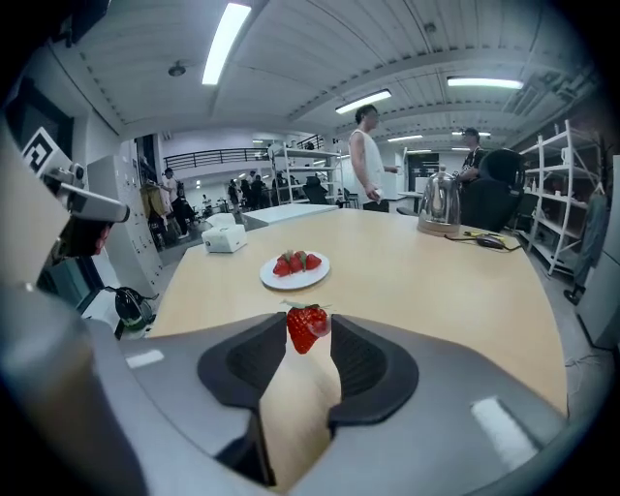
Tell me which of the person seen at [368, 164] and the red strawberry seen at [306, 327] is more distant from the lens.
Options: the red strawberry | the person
the person
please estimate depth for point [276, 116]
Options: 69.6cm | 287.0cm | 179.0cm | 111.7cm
287.0cm
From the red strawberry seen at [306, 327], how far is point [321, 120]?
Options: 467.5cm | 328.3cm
467.5cm
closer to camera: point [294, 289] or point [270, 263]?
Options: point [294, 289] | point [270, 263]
point [294, 289]
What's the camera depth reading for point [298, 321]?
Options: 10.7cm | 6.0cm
10.7cm
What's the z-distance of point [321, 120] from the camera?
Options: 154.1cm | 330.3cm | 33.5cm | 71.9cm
330.3cm
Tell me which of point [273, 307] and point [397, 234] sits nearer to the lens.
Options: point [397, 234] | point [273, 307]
point [273, 307]
